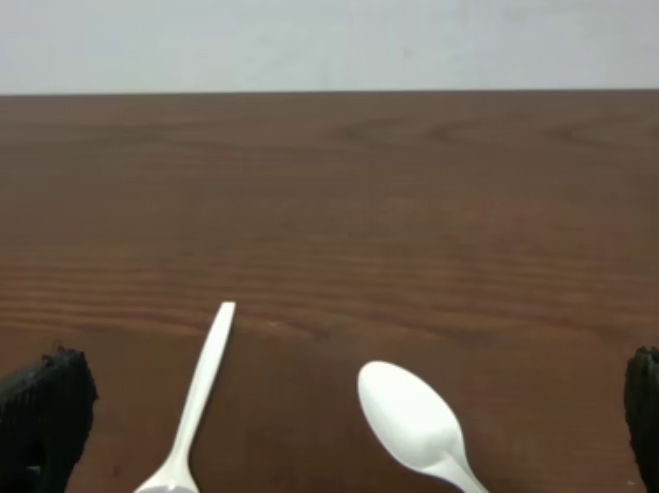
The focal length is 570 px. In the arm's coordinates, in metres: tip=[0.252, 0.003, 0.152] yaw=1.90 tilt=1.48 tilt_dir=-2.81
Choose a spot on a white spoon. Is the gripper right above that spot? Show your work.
White spoon: pixel (415, 425)
Spot straight below the gripper: below the image
Offset right in the image ~ 0.027 m
Offset up in the image ~ 0.105 m
Image right, in the arm's axes = (cos(yaw), sin(yaw)) = (cos(1.90), sin(1.90)) = (-0.323, 0.946)
Image up, in the arm's axes = (-sin(yaw), cos(yaw)) = (-0.946, -0.323)
Move = offset right * image right + offset up * image up = 0.027 * (-0.323, 0.946) + 0.105 * (-0.946, -0.323) = (-0.108, -0.008) m
Target = tip + move = (0.252, 0.003) + (-0.108, -0.008) = (0.144, -0.005) m
Distance to move = sqrt((-0.108)**2 + (-0.008)**2) = 0.108 m
Lined up (within 0.02 m)? 0.108 >= 0.02, so no
